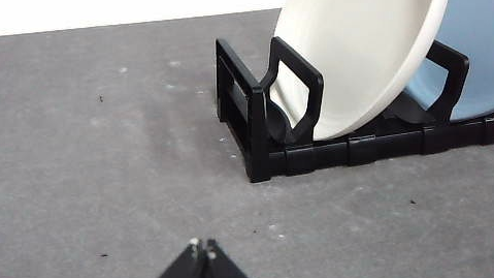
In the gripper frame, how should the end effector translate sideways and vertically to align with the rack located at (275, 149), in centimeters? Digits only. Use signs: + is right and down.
[5.8, 4.9]
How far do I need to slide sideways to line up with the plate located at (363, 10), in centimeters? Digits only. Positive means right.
13.2
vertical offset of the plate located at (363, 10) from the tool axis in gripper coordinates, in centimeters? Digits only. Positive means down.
-5.2
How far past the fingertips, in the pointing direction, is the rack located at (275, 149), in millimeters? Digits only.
235
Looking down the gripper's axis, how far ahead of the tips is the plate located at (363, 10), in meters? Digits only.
0.291
